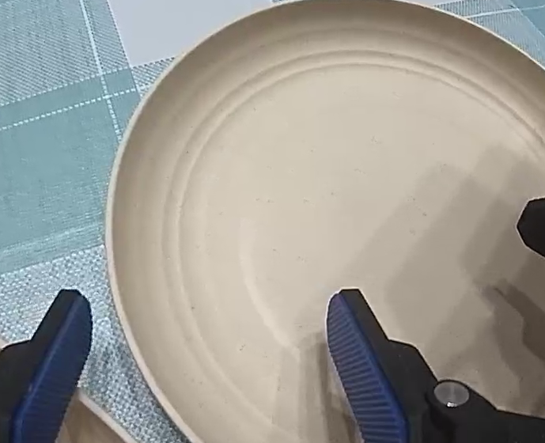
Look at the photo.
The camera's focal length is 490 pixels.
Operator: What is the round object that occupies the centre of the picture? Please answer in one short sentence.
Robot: It is a beige plate with a raised rim.
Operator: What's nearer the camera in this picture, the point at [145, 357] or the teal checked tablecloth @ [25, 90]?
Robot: point at [145, 357]
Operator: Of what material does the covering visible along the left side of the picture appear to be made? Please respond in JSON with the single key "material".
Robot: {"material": "woven fabric"}
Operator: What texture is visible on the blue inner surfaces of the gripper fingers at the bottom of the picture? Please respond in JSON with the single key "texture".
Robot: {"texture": "ridged"}
